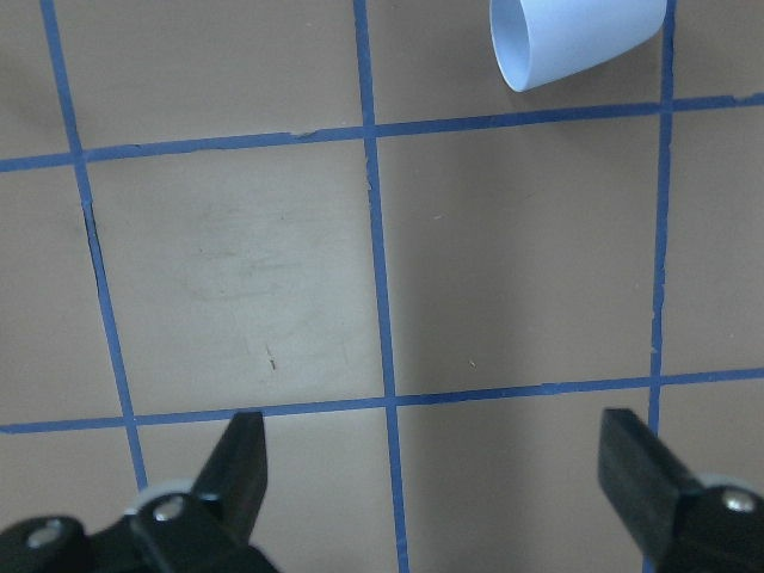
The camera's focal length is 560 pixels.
If I'm the end effector, what's the offset to the cup located at (547, 41) from my fingertips?
A: left by 8 centimeters, then down by 15 centimeters, then forward by 24 centimeters
B: right by 8 centimeters, then up by 15 centimeters, then forward by 24 centimeters
C: right by 8 centimeters, then down by 15 centimeters, then forward by 24 centimeters
D: left by 8 centimeters, then up by 15 centimeters, then forward by 24 centimeters
B
